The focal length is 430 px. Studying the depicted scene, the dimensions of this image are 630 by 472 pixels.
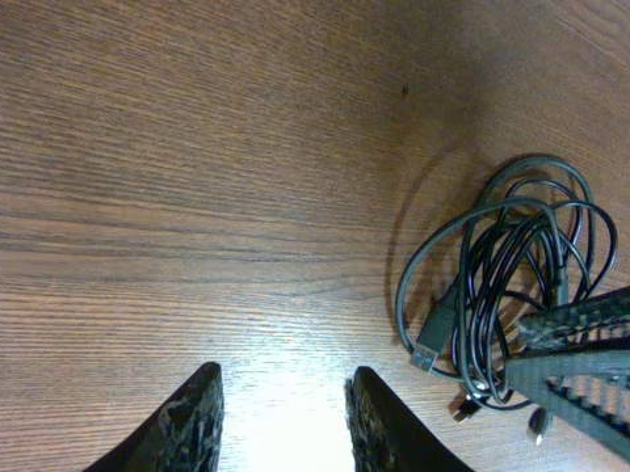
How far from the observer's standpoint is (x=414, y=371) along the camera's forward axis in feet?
0.833

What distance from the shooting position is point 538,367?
178 millimetres

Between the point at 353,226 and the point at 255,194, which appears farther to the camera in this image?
the point at 353,226

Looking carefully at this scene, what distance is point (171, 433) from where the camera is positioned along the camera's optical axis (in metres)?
0.062

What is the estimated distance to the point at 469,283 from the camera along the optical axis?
0.240 meters

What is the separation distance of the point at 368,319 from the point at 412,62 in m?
0.128

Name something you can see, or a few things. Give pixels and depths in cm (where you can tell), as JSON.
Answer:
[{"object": "silvery plug", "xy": [432, 345], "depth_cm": 24.3}, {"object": "cables", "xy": [521, 282]}]

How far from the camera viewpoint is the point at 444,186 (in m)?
0.229

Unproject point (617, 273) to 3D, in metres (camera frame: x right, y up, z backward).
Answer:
(0.239, -0.030, -0.344)

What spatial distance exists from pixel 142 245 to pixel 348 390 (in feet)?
0.447

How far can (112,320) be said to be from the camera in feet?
0.527

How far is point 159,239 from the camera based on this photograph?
16.2cm

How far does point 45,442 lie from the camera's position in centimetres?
15.9

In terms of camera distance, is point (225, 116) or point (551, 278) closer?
point (225, 116)

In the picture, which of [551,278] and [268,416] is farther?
[551,278]

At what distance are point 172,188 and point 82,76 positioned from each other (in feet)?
0.155

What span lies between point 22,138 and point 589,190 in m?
0.314

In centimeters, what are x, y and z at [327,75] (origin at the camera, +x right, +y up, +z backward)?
(0.5, 6.8, -18.0)
